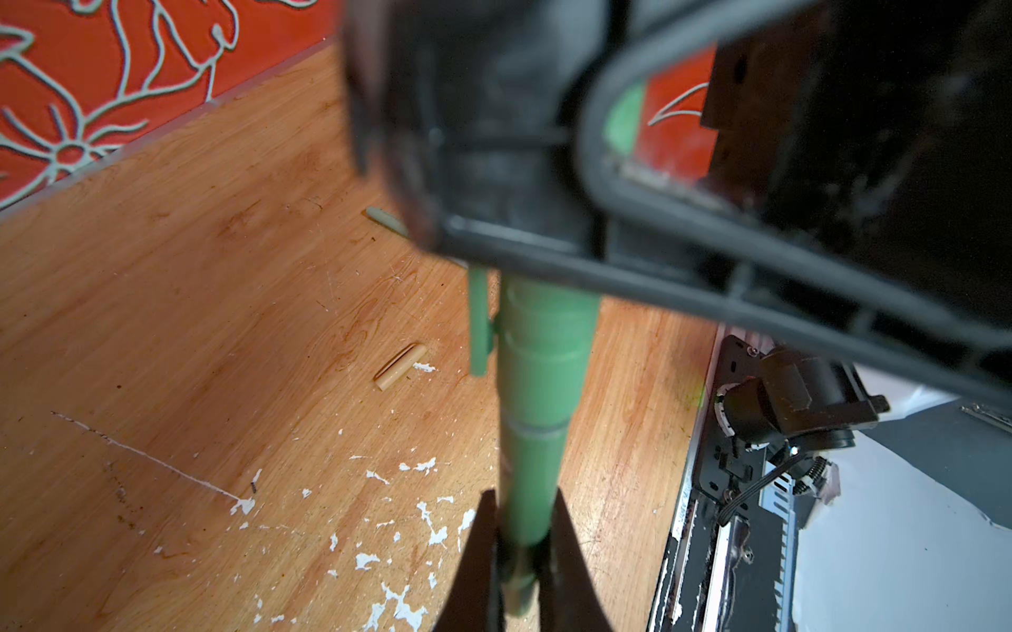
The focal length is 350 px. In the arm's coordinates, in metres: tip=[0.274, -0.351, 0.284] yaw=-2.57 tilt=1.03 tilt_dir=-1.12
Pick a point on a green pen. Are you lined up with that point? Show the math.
Green pen: at (534, 471)
Where the gripper would land, going straight down: (512, 505)
Gap right in the image ≈ -0.004 m
Gap up in the image ≈ 0.003 m
Image right, in the arm's axes = (cos(yaw), sin(yaw)) = (cos(-2.57), sin(-2.57)) = (-0.841, -0.541)
Image up, in the arm's axes = (-sin(yaw), cos(yaw)) = (0.541, -0.841)
Move = gap right × image right + gap up × image up = -0.004 × (-0.841, -0.541) + 0.003 × (0.541, -0.841) = (0.005, 0.000) m
Goal = tip + move = (0.274, -0.351) + (0.005, 0.000) = (0.279, -0.351) m
Length of the move = √(0.005² + 0.000²) = 0.005 m
Lined up (within 0.02 m)? 0.005 < 0.02, so yes
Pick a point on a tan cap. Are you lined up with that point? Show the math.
Tan cap: at (400, 366)
Where the gripper would land, going straight down: (512, 505)
Gap right in the image ≈ -0.064 m
Gap up in the image ≈ 0.132 m
Image right, in the arm's axes = (cos(yaw), sin(yaw)) = (cos(-2.57), sin(-2.57)) = (-0.841, -0.541)
Image up, in the arm's axes = (-sin(yaw), cos(yaw)) = (0.541, -0.841)
Move = gap right × image right + gap up × image up = -0.064 × (-0.841, -0.541) + 0.132 × (0.541, -0.841) = (0.125, -0.076) m
Goal = tip + move = (0.274, -0.351) + (0.125, -0.076) = (0.399, -0.427) m
Length of the move = √(0.125² + (-0.076)²) = 0.146 m
Lined up (within 0.02 m)? 0.146 ≥ 0.02, so no
